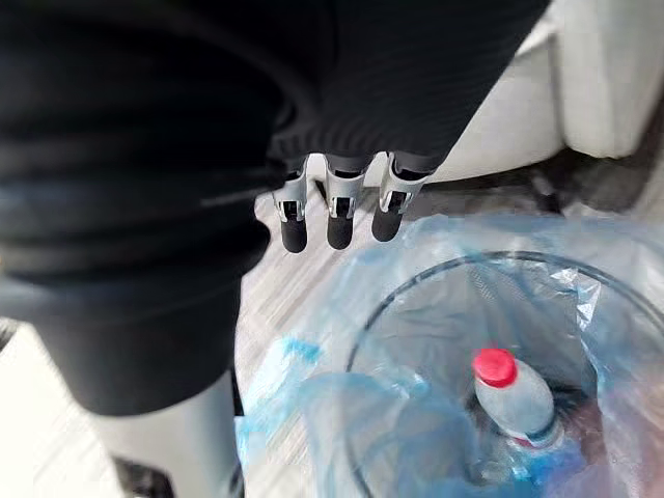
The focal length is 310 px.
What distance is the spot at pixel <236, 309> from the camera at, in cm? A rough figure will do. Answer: 7
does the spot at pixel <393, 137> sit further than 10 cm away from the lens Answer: No
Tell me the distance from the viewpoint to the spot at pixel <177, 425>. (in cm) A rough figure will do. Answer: 6
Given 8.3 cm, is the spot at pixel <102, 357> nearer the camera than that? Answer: Yes
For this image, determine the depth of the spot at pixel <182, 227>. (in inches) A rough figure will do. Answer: 2
